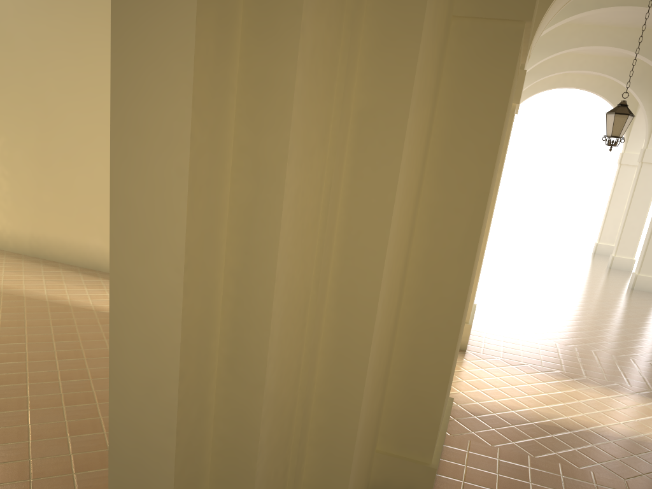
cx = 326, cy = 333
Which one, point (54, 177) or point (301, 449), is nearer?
point (301, 449)

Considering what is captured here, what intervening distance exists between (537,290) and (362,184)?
12.1 m

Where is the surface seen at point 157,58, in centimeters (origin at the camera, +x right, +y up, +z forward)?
(-61, 100, 202)

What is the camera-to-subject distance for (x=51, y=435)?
4.90 m

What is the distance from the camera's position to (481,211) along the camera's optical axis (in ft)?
12.5

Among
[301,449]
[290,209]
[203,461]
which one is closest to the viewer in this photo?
[290,209]

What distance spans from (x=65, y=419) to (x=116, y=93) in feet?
12.7

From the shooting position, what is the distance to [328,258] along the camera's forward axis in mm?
3095

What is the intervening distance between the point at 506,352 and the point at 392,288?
5.83 metres

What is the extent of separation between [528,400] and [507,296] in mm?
6227

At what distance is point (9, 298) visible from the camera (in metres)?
8.24

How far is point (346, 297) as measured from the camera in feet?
10.6

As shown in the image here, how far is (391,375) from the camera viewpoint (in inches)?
171

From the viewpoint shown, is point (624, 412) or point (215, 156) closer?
point (215, 156)

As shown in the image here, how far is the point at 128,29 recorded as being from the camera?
2024mm

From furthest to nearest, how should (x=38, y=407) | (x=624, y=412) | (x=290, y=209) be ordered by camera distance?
(x=624, y=412), (x=38, y=407), (x=290, y=209)

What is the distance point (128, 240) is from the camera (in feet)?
7.42

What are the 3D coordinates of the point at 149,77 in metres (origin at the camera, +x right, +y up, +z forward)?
(-0.65, 0.94, 2.05)

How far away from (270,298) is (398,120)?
119 cm

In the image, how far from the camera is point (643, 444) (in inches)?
246

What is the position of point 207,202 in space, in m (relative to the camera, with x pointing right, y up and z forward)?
(-0.48, 0.54, 2.29)

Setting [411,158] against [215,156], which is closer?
[215,156]

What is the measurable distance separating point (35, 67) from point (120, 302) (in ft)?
31.2
